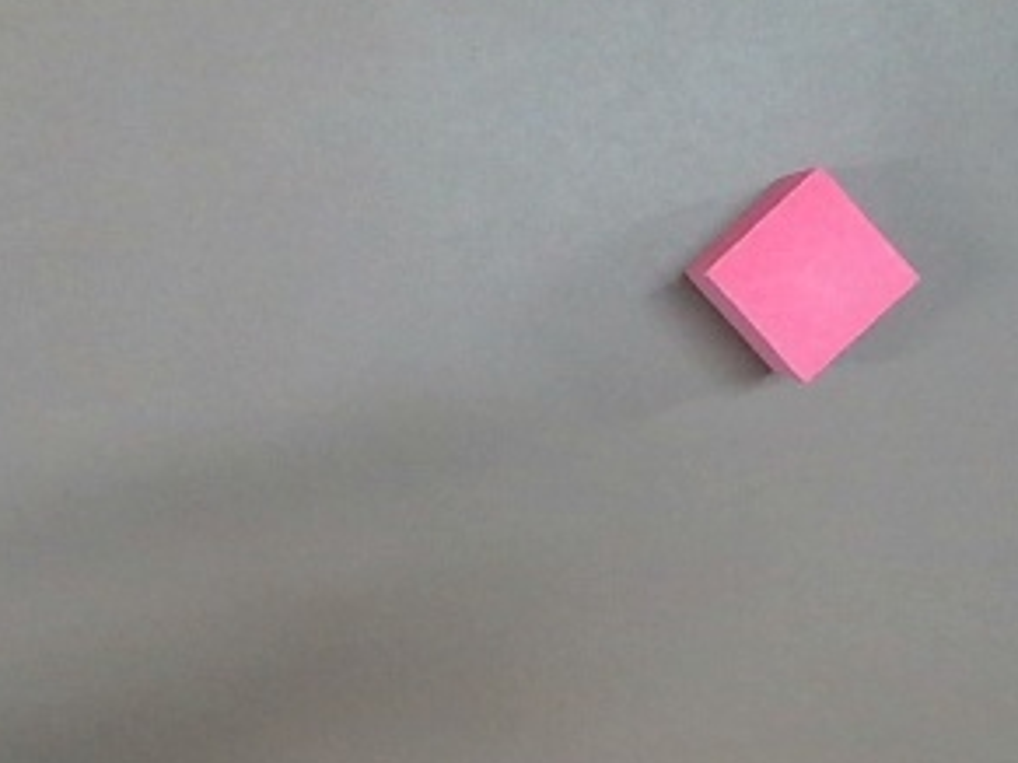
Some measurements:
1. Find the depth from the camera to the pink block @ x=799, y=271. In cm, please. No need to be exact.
It's 52 cm away.
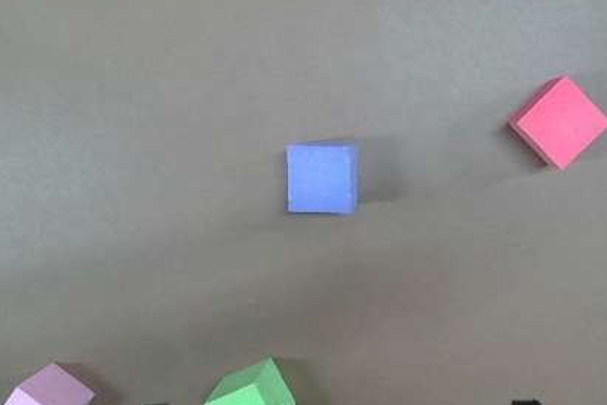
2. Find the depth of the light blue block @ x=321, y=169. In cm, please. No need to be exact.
It's 53 cm away.
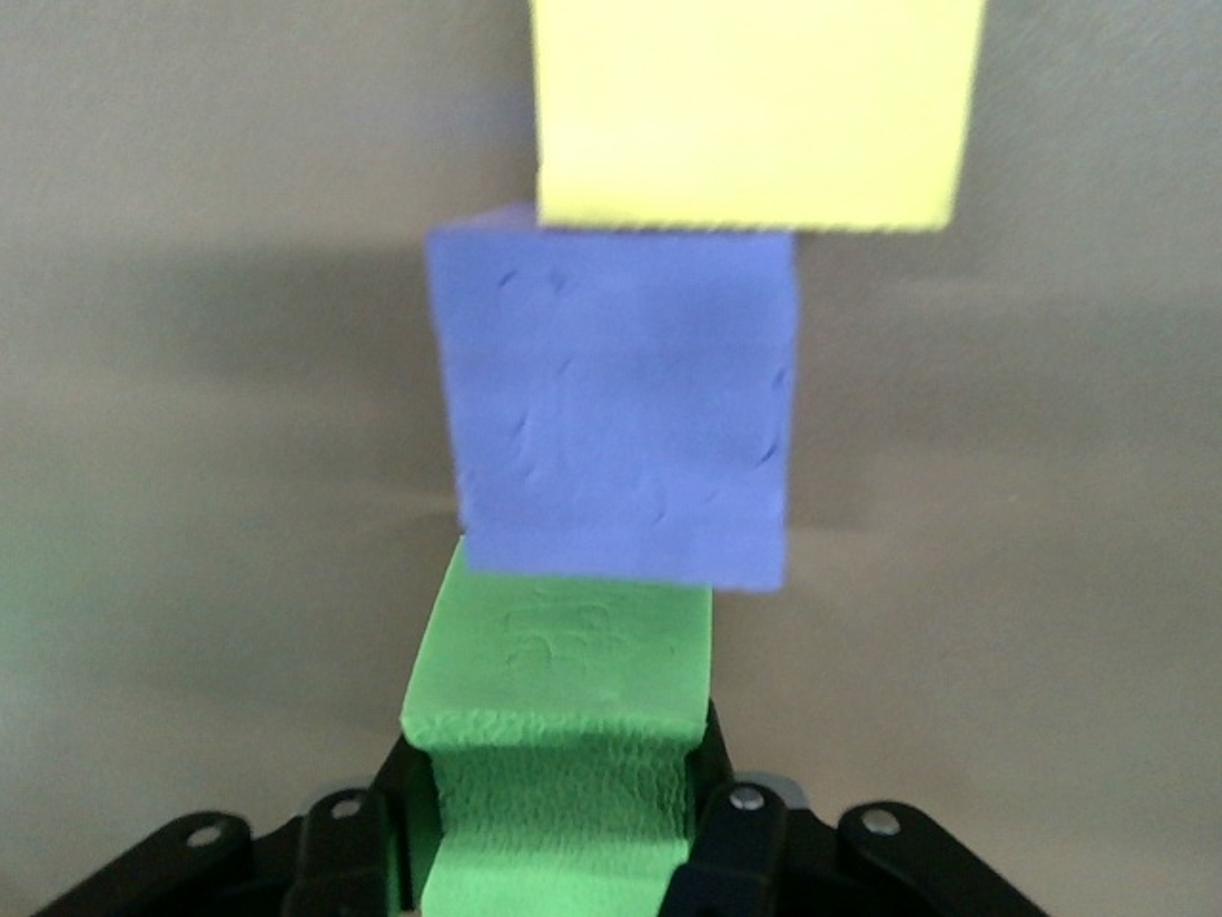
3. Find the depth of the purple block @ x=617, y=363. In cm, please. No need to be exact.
It's 12 cm away.
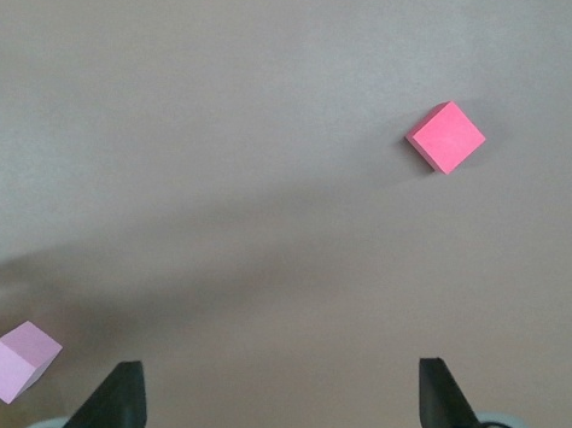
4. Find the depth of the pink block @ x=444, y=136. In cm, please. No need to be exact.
It's 53 cm away.
